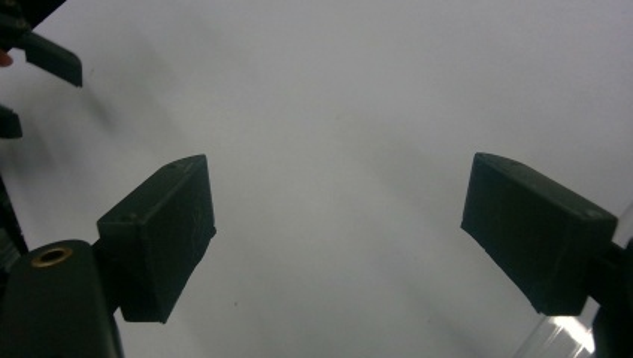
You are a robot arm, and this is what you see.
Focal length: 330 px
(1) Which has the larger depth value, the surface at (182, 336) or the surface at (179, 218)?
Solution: the surface at (182, 336)
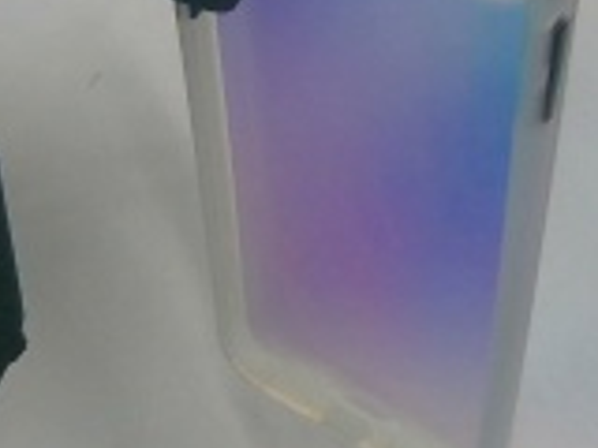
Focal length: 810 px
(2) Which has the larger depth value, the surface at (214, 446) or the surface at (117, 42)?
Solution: the surface at (117, 42)
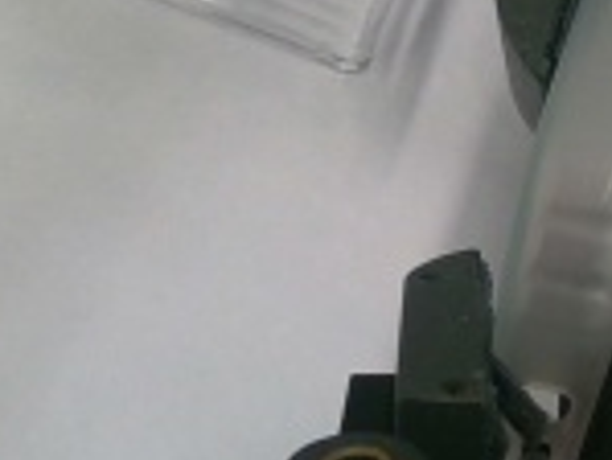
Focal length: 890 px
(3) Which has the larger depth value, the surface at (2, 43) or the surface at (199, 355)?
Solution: the surface at (2, 43)
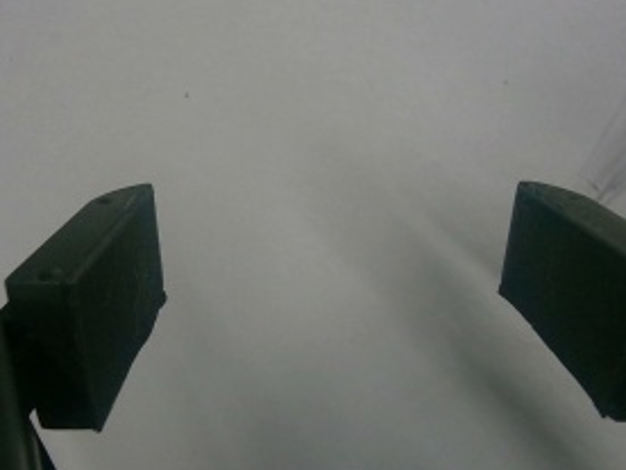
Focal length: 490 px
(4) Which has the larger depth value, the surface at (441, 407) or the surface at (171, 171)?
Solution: the surface at (171, 171)
